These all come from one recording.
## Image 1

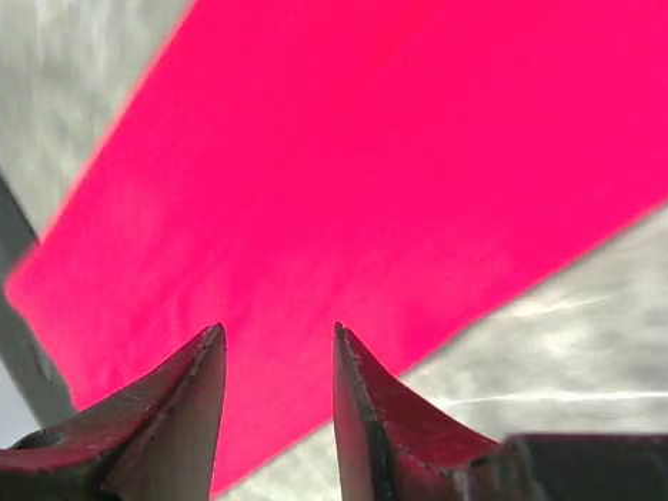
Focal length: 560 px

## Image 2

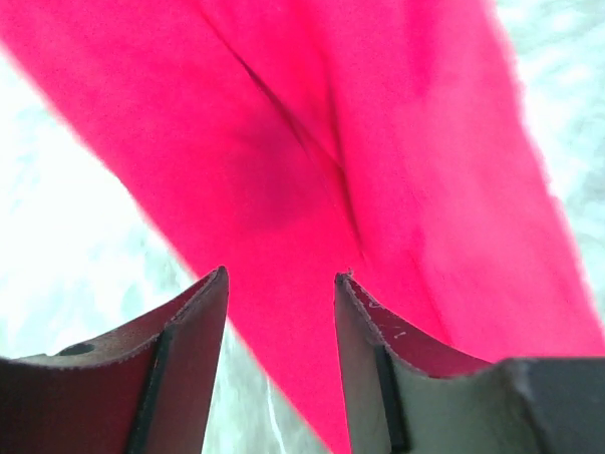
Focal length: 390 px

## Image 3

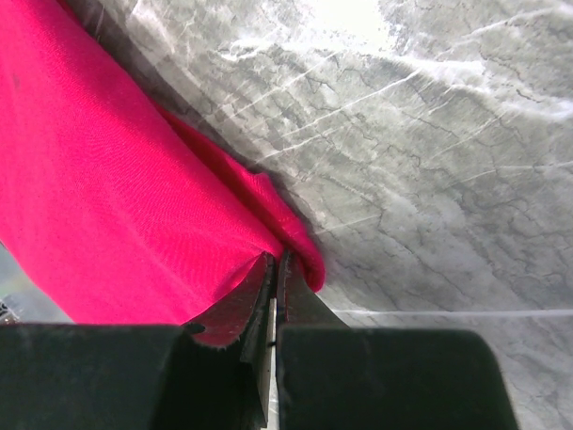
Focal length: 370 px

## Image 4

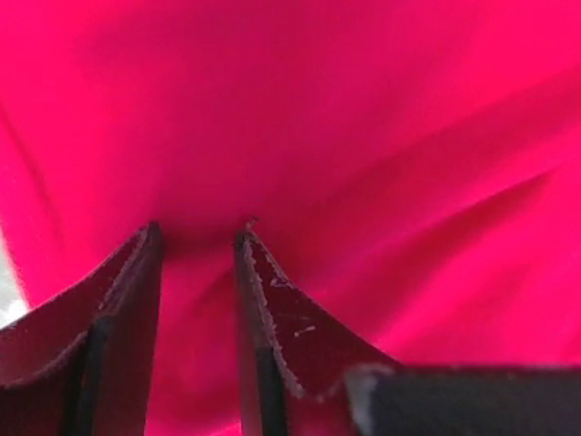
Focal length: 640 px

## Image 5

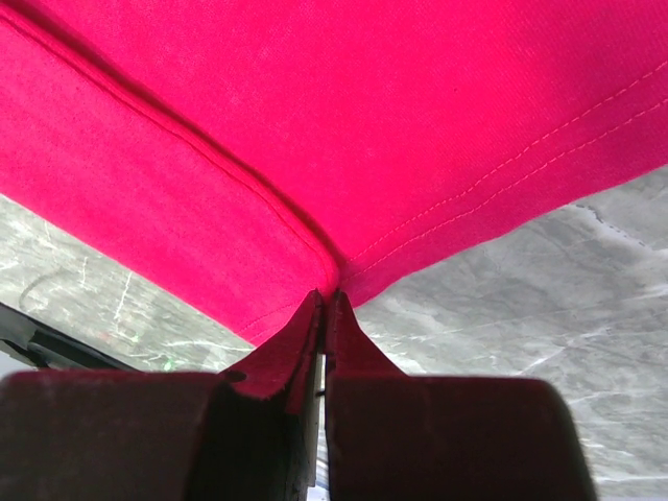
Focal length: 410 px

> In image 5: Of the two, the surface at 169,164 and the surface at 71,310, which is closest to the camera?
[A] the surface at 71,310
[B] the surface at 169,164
B
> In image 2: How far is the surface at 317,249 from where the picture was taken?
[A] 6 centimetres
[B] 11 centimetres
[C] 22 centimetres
C
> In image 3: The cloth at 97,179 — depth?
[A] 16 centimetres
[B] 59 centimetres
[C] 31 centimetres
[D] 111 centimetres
A
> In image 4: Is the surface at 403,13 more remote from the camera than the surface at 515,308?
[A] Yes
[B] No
B
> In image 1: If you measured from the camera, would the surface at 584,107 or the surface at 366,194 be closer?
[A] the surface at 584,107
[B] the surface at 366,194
A
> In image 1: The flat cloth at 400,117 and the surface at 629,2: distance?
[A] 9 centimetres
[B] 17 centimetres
A
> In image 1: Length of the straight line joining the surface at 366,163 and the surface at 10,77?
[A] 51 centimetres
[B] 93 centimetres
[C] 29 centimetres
C
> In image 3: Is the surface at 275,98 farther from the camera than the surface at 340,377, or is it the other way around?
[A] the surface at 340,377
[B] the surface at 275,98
B
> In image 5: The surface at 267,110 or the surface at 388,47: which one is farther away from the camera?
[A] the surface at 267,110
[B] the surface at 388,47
A
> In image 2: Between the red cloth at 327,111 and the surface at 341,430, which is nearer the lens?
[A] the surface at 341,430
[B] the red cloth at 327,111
B
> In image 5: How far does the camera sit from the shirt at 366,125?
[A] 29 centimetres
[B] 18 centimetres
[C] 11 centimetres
C
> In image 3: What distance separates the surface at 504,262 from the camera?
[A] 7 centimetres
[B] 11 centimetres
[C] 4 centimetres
B
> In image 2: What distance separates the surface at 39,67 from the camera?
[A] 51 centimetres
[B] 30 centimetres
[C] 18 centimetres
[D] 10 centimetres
C
